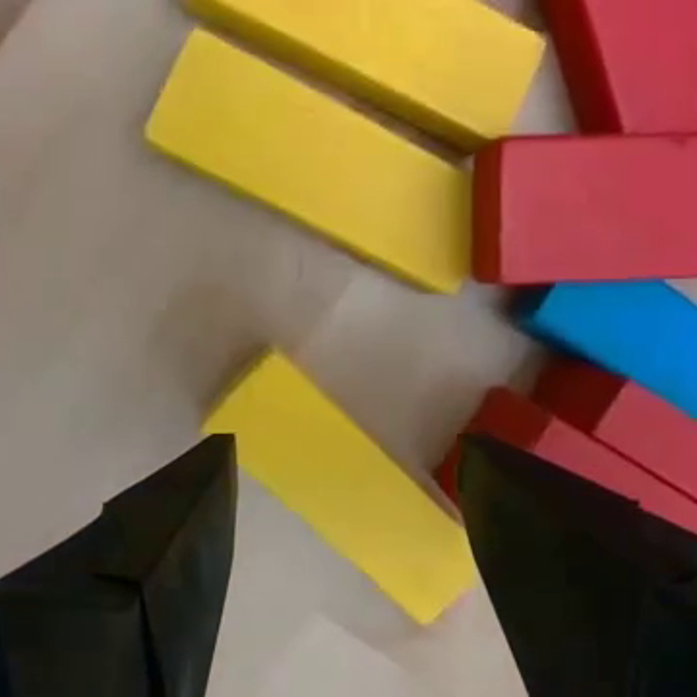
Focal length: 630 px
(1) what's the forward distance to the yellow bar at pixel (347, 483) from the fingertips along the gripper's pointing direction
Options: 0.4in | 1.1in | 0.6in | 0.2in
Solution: 1.1in
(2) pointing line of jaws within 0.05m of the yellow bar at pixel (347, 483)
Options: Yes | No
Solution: Yes
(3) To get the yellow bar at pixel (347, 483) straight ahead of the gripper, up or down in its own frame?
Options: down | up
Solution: down
